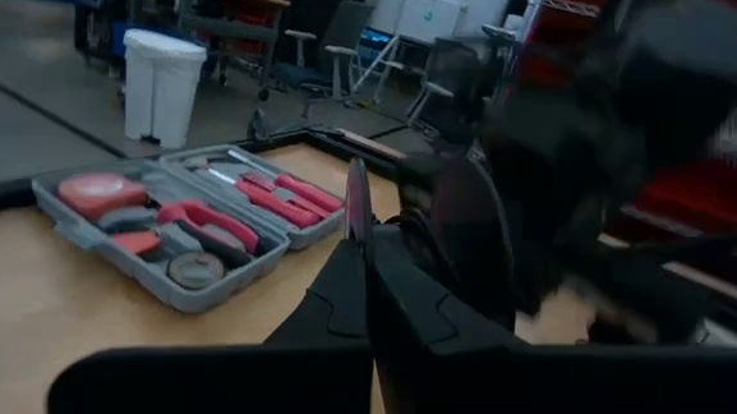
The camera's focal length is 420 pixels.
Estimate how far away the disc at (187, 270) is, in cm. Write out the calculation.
Actual span: about 4.0 cm
Endpoints: (167, 270), (224, 270)
Span in pixels = 224 - 167 = 57 px
Distance from the camera = focal length * actual span / span in pixels = 420 * 4.0 / 57 = 29.5 cm
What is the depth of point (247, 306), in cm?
31.7
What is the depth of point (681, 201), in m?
1.560
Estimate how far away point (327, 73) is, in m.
2.998
